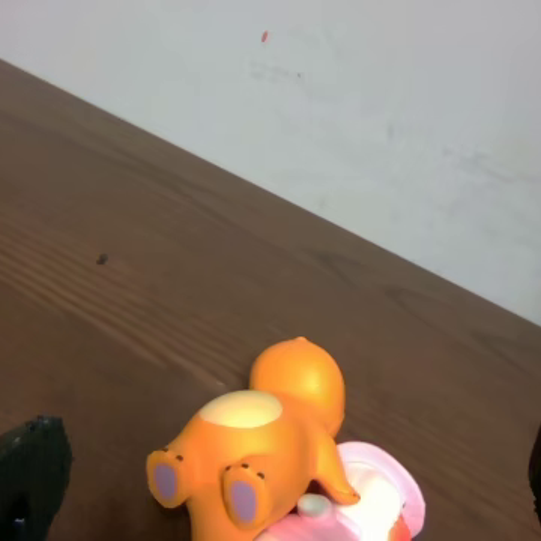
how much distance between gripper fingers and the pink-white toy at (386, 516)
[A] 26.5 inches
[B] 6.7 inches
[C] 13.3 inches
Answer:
[B]
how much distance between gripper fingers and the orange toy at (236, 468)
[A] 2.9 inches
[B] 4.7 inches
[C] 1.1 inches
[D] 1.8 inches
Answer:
[B]
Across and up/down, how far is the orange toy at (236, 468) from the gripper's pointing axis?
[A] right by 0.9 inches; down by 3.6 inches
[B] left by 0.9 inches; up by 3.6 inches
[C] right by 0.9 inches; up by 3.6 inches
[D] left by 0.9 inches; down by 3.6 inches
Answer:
[D]
